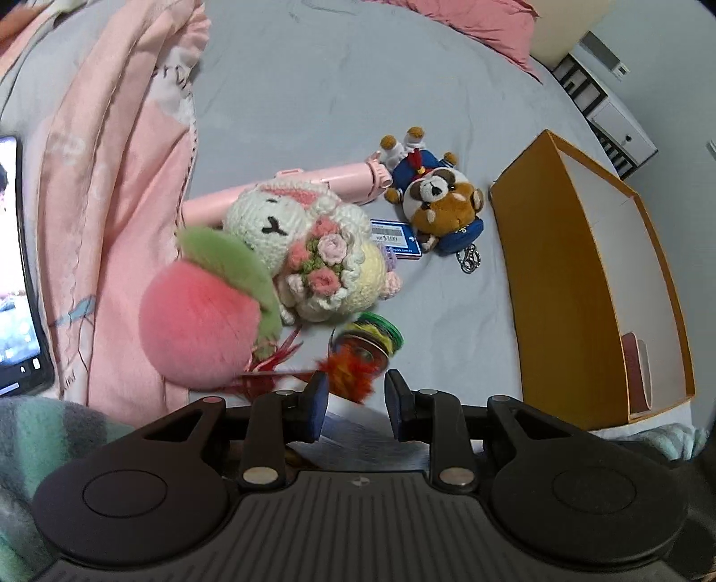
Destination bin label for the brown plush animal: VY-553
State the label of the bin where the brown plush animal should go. The brown plush animal should go in the bin labelled VY-553.
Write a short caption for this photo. A black gripper reaches over a bed scattered with soft toys, a pink cylinder and an open box.
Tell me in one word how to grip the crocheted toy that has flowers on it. Gently
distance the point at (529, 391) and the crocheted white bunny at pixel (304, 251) around 222 mm
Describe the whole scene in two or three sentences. Several soft toys lie on a grey bed sheet, including a white crocheted animal with flowers, a fluffy pink peach and a brown plush animal in blue clothes. A pink blanket and a lit phone are on the left, and an open yellow-brown box with a white inside is on the right. A black two-fingered gripper is at the bottom of the view.
